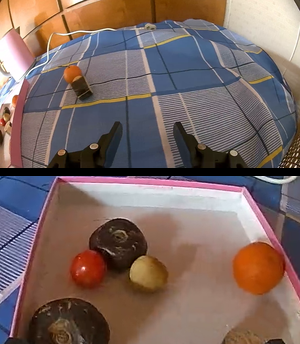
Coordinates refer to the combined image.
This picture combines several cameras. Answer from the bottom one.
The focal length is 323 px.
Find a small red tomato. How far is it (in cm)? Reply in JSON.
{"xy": [89, 268], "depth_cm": 21.9}
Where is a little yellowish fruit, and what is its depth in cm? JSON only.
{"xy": [147, 274], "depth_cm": 21.9}
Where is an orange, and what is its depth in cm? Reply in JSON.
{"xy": [257, 268], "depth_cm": 22.3}
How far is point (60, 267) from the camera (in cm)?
24.2
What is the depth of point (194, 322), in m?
0.217
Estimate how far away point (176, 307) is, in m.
0.226
